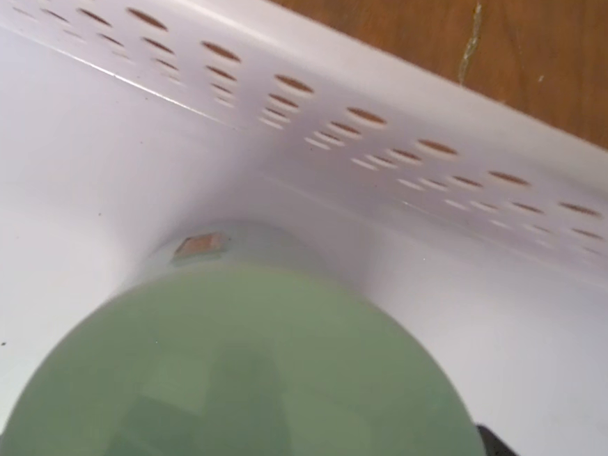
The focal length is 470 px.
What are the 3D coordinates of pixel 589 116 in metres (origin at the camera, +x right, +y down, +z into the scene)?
(0.094, -0.035, 0.167)

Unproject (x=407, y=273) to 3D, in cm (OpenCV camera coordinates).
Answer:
(3.3, 1.3, 16.0)

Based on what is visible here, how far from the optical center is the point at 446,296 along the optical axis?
0.535ft

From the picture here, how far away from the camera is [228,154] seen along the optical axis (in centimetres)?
14.8

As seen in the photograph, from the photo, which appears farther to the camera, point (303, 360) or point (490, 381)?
point (490, 381)

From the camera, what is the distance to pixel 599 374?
0.569 ft

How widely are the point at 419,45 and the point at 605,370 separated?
0.12 meters

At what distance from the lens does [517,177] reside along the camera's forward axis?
0.09m

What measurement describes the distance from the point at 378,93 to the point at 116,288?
107mm

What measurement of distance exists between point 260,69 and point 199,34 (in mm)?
13

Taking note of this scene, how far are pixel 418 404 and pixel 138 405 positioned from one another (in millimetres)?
41

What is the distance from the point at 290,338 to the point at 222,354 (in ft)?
0.03

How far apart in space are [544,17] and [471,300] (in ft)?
0.30

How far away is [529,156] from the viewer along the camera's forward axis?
0.277 ft

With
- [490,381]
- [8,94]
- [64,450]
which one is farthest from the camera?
[490,381]

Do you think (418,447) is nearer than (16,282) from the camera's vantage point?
Yes

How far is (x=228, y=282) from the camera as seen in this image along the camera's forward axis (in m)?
0.07

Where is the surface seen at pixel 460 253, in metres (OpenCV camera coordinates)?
(0.050, 0.007, 0.162)

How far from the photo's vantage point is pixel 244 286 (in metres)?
0.07

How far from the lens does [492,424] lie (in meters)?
0.17

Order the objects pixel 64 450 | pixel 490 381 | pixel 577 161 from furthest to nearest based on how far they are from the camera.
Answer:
1. pixel 490 381
2. pixel 577 161
3. pixel 64 450

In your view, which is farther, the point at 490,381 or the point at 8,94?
the point at 490,381

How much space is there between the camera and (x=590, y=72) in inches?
6.53
